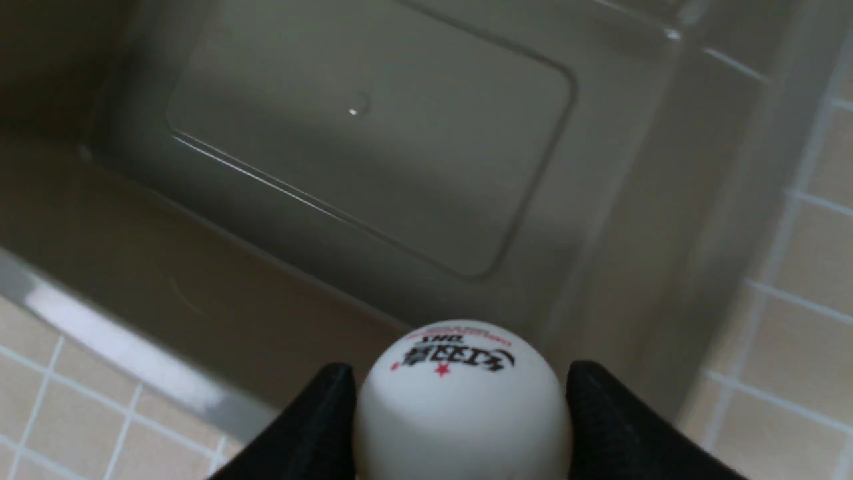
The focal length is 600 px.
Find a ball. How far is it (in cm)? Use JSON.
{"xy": [463, 409], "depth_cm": 9.2}
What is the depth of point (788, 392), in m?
0.234
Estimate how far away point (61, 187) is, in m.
0.263
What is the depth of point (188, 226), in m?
0.279
